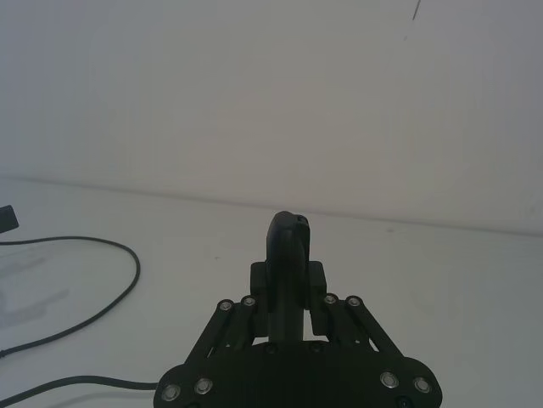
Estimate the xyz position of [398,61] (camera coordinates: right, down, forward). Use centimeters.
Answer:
(16.3, -18.2, 42.3)

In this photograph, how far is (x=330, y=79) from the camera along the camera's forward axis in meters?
0.445

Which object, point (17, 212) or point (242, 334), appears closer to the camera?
point (242, 334)

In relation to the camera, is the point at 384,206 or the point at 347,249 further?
the point at 384,206

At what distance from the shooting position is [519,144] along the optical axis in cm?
44.6

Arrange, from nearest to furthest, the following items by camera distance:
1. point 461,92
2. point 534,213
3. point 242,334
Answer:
1. point 242,334
2. point 461,92
3. point 534,213

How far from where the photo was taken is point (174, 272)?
1.257 ft

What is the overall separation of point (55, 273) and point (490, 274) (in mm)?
509

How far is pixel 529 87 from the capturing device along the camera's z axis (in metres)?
0.413

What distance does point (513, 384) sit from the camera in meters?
0.272

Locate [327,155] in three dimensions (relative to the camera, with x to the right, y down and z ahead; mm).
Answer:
(86, -73, 503)

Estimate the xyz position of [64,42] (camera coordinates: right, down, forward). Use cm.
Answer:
(-29.3, -23.0, 47.2)

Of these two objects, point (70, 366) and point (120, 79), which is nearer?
point (70, 366)

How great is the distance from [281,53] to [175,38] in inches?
5.73

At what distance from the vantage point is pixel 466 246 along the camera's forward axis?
17.59 inches

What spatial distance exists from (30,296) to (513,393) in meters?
0.460

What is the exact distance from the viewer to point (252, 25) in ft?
1.394

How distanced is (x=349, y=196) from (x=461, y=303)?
0.227 m

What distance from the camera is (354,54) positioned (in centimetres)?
42.6

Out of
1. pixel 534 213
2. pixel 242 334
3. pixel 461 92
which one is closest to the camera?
pixel 242 334

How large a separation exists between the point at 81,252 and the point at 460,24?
53.7cm

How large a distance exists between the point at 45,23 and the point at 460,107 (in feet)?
1.900

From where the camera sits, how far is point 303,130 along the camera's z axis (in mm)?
489
